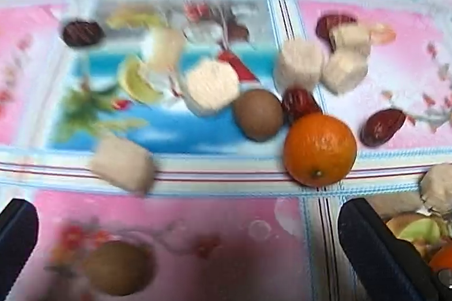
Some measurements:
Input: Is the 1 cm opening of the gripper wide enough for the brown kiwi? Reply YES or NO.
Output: NO
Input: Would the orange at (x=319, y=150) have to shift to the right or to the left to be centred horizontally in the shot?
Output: Left
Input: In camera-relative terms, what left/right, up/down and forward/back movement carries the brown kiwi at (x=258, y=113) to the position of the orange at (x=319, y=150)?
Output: 2.0 cm to the right / 1.4 cm down / 2.5 cm back
